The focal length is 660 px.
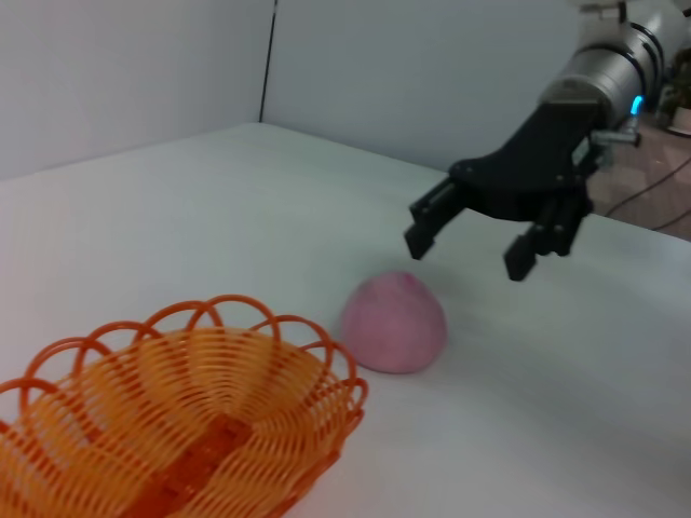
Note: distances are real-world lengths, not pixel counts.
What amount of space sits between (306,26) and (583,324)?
49.8cm

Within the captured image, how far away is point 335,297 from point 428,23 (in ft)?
1.424

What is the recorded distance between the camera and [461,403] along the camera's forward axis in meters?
0.351

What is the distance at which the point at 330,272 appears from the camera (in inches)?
18.53

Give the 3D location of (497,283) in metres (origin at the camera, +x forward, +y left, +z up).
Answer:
(0.508, -0.123, -0.017)

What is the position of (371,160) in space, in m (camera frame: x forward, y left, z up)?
(0.779, -0.040, 0.121)

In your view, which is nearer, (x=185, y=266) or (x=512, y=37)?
(x=185, y=266)

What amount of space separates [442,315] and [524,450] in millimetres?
85

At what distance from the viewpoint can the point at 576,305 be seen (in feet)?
1.628

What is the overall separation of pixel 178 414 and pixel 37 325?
11.6 centimetres

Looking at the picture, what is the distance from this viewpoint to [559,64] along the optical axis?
716mm

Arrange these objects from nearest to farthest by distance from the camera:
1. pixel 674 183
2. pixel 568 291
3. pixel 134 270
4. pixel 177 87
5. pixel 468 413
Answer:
pixel 468 413 → pixel 134 270 → pixel 568 291 → pixel 177 87 → pixel 674 183

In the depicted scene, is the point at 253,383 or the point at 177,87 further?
the point at 177,87

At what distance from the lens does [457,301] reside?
466mm

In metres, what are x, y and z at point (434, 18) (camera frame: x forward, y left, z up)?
(0.737, -0.107, 0.271)

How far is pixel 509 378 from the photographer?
15.08 inches

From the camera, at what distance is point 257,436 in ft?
0.909

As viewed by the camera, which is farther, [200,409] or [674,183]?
[674,183]

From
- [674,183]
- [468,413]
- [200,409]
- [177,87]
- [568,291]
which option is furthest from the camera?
[674,183]

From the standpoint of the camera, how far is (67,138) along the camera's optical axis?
555 millimetres

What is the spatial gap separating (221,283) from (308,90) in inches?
17.70

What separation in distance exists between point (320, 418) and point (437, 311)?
120mm

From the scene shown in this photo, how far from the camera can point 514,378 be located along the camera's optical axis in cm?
38.4
